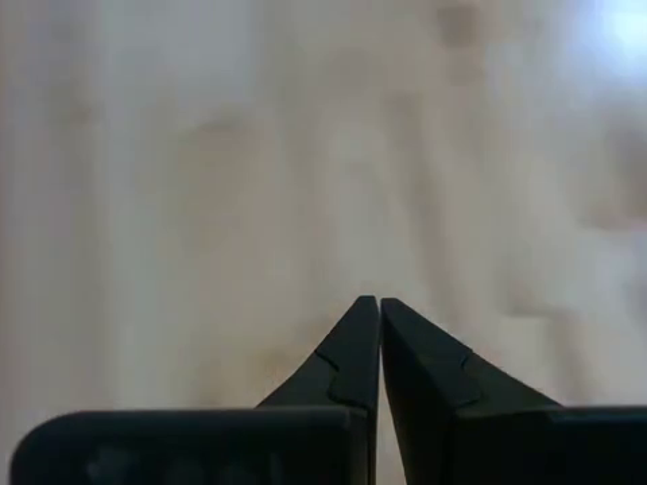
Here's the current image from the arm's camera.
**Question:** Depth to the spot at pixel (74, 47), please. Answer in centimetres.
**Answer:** Approx. 27 cm

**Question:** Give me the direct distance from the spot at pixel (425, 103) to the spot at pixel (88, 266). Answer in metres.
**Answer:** Approx. 0.22 m

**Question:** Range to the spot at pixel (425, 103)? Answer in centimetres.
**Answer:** Approx. 29 cm

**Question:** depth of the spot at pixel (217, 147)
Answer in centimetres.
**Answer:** Approx. 26 cm

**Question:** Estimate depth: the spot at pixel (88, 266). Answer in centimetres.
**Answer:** Approx. 24 cm

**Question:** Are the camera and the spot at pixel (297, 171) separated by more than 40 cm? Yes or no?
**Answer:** No

